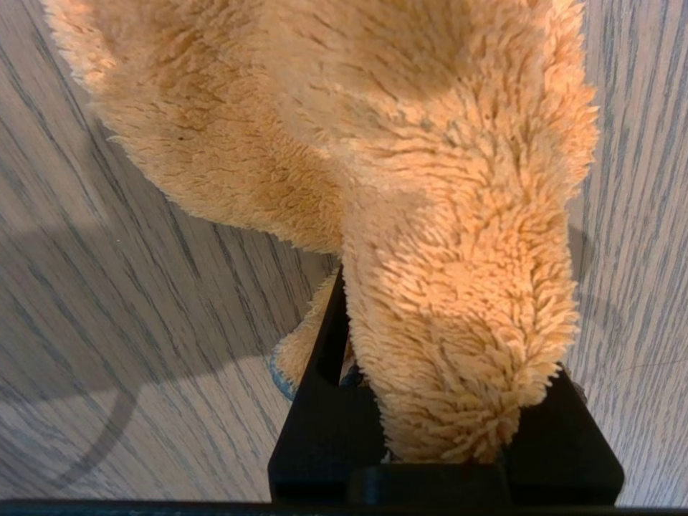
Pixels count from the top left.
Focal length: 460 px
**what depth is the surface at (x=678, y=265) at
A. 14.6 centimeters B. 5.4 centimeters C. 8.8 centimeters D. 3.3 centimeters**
A

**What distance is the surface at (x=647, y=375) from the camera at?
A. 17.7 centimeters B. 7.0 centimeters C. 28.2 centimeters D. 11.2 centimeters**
A

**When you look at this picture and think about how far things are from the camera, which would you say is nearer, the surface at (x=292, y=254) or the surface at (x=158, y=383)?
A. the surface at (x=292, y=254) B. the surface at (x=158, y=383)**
A

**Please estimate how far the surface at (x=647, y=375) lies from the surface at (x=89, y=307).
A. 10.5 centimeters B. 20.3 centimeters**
B

